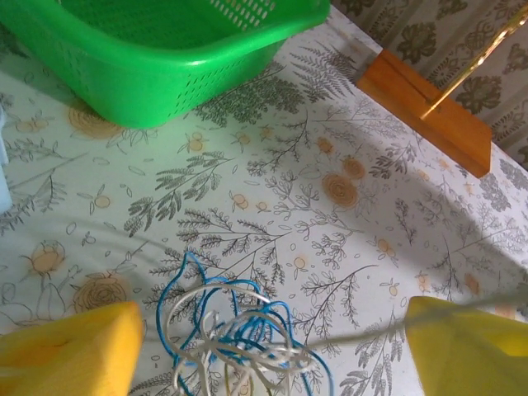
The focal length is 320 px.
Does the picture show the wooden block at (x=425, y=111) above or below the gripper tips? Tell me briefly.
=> In the picture, the wooden block at (x=425, y=111) is above the gripper tips.
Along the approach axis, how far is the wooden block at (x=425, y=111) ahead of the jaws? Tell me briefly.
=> The wooden block at (x=425, y=111): 37.6 cm.
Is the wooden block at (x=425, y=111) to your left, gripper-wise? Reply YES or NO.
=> NO
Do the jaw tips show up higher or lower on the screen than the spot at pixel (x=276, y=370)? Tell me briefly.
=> In the 2D image, the jaw tips appear higher than the spot at pixel (x=276, y=370).
